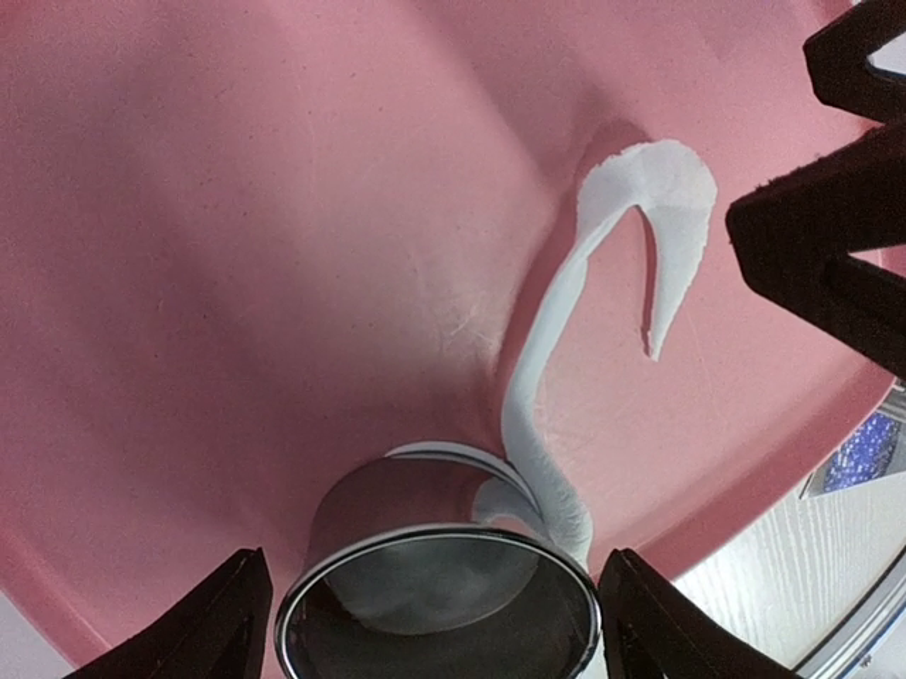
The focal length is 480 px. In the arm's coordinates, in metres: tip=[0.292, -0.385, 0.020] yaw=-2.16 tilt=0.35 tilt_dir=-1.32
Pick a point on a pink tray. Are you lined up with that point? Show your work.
Pink tray: pixel (281, 211)
Where the gripper would land: (433, 550)
Error right in the image ≈ -0.028 m
Error up in the image ≈ 0.075 m
Image right, in the arm's axes = (cos(yaw), sin(yaw)) = (cos(-2.16), sin(-2.16)) = (-0.556, -0.831)
Image up, in the arm's axes = (-sin(yaw), cos(yaw)) = (0.831, -0.556)
Move = error right · image right + error up · image up = -0.028 · (-0.556, -0.831) + 0.075 · (0.831, -0.556) = (0.078, -0.018) m
Goal = tip + move = (0.292, -0.385) + (0.078, -0.018) = (0.370, -0.403) m
Length of the move = √(0.078² + (-0.018)²) = 0.080 m
Lined up (within 0.02 m)? 0.080 ≥ 0.02, so no
